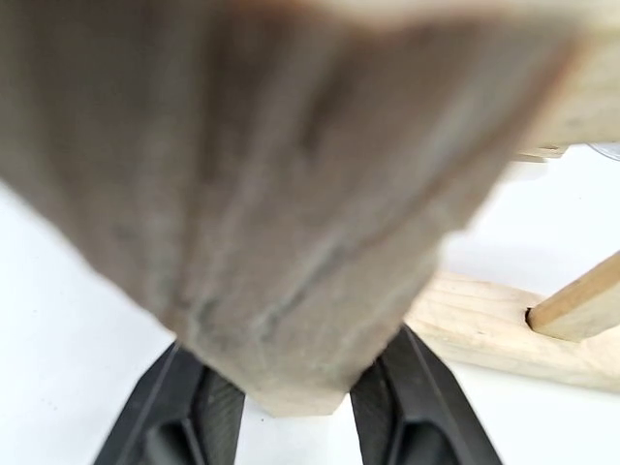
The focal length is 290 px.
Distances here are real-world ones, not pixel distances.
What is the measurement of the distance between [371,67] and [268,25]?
15mm

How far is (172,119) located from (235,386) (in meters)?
0.06

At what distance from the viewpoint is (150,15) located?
0.123ft

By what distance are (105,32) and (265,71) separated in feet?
0.07

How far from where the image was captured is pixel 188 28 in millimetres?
38

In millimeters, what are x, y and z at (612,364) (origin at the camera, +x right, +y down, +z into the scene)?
(128, 46, 120)

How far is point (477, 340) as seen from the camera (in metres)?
0.12

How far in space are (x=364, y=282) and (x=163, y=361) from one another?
0.157 ft

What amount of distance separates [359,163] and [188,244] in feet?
0.10

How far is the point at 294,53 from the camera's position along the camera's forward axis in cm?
4.0

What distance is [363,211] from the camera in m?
0.05

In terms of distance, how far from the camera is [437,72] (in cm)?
4.1

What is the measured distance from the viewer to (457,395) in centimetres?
6.1

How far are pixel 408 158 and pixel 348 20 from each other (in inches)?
0.78

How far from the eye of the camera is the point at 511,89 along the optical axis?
43 millimetres

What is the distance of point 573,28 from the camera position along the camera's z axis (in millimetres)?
40

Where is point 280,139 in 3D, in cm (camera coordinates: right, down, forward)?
(-0.4, -1.7, 4.3)

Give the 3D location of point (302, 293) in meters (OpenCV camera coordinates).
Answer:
(-0.001, 0.007, 0.056)
